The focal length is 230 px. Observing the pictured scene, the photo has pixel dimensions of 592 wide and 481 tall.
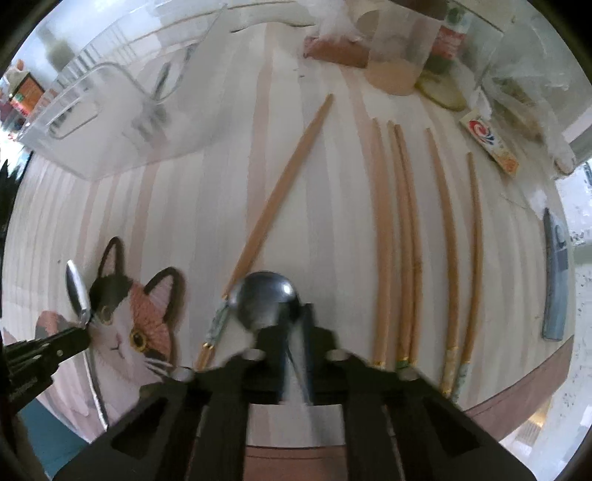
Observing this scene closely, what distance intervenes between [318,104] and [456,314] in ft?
0.592

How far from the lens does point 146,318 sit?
0.370 ft

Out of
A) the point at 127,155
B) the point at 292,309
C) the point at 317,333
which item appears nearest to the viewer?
the point at 317,333

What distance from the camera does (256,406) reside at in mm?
102

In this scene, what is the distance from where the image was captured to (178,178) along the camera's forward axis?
13.4 centimetres

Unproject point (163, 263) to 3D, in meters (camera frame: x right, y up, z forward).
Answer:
(-0.080, -0.008, 0.121)

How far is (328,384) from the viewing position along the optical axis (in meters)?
0.070

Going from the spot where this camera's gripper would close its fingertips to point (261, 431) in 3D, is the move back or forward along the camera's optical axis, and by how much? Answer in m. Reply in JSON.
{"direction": "back", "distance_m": 0.031}

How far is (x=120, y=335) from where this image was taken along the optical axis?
0.352 feet

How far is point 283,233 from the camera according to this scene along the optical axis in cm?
12.8

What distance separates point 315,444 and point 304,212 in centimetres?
14.0

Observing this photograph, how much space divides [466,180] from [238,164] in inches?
6.91

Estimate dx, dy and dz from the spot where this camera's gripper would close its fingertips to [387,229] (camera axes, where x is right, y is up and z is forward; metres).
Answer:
(0.054, 0.049, 0.001)

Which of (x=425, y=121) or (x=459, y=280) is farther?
(x=425, y=121)

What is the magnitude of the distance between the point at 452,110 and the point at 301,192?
0.193m

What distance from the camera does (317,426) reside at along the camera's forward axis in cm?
10.0

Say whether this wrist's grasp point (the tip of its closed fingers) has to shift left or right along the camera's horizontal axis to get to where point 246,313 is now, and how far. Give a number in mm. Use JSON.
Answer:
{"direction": "left", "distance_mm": 27}

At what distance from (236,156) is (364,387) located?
5.71 inches

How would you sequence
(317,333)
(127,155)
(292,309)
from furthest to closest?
(127,155)
(292,309)
(317,333)

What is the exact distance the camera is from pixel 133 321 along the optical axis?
0.364ft

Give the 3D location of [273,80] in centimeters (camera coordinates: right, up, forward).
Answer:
(-1.9, 14.8, 15.9)

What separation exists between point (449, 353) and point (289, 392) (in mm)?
99

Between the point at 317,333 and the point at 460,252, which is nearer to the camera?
the point at 317,333

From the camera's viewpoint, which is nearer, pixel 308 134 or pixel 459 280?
pixel 459 280

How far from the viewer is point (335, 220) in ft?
0.429

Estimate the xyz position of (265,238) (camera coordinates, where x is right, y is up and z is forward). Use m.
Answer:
(-0.017, 0.007, 0.127)

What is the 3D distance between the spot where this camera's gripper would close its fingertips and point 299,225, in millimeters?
51
